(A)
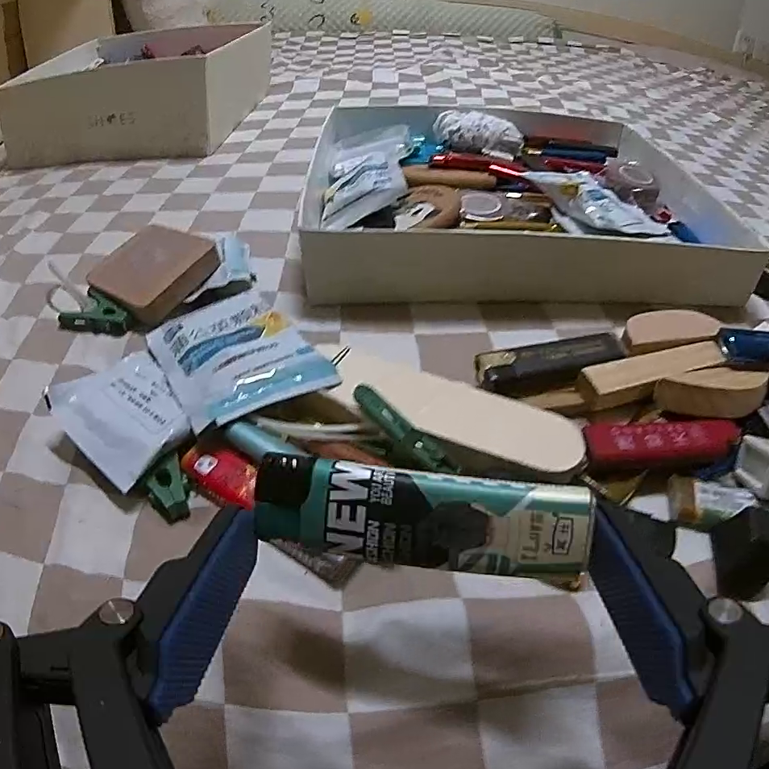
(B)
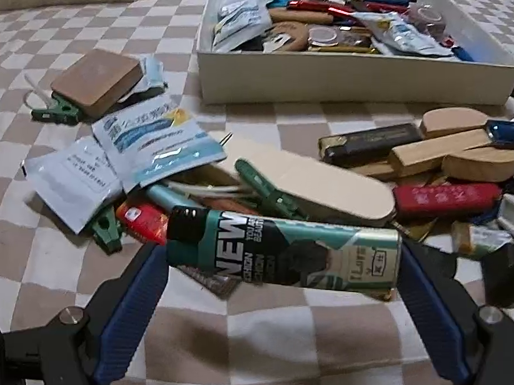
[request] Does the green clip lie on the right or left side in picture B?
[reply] left
